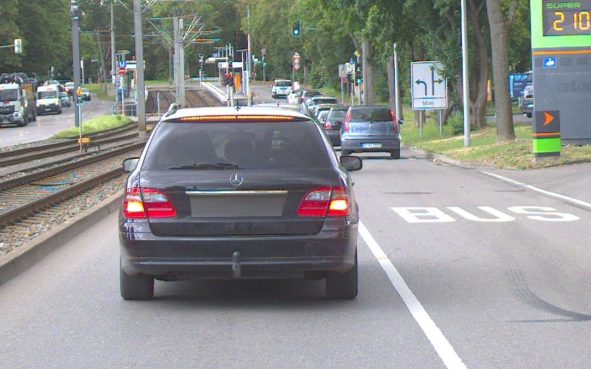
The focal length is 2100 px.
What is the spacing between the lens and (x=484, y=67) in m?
57.9

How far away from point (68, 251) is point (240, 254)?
6939 millimetres

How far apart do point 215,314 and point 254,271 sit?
1.17 metres

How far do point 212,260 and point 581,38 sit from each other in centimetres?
3502

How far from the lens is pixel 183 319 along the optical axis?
49.4ft

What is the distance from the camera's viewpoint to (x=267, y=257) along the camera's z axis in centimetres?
1452

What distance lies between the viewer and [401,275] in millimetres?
18673

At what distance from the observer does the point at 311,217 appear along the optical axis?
14495 millimetres

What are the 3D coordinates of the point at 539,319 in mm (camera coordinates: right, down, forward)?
(1750, 959, 15117)

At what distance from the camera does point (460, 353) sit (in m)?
12.9

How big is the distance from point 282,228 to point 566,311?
7.92 feet

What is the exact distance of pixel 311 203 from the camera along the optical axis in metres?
14.5

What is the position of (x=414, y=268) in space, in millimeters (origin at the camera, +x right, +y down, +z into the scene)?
(1095, 768, 19448)

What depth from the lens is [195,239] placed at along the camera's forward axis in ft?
47.4

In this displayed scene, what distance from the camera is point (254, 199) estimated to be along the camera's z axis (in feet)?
47.8

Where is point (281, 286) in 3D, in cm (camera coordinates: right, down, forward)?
(-10, 70, 1459)
